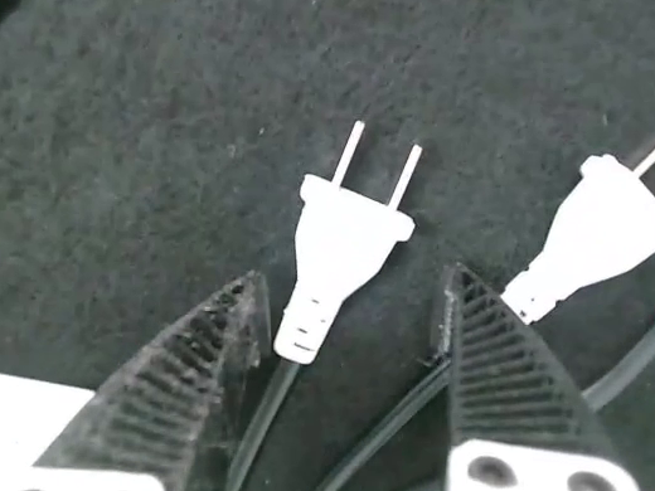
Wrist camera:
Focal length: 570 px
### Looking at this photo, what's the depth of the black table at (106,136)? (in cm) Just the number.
11.9

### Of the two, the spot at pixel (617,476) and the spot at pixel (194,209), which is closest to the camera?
spot at pixel (617,476)

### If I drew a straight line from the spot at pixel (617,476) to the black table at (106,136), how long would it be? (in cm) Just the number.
10.8

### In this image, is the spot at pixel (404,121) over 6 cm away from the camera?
Yes

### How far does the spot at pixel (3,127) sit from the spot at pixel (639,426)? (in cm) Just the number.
15.4

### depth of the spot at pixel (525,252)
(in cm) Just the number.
12.7

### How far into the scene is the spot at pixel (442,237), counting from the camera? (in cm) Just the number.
12.6

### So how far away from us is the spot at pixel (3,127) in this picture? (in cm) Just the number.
11.8

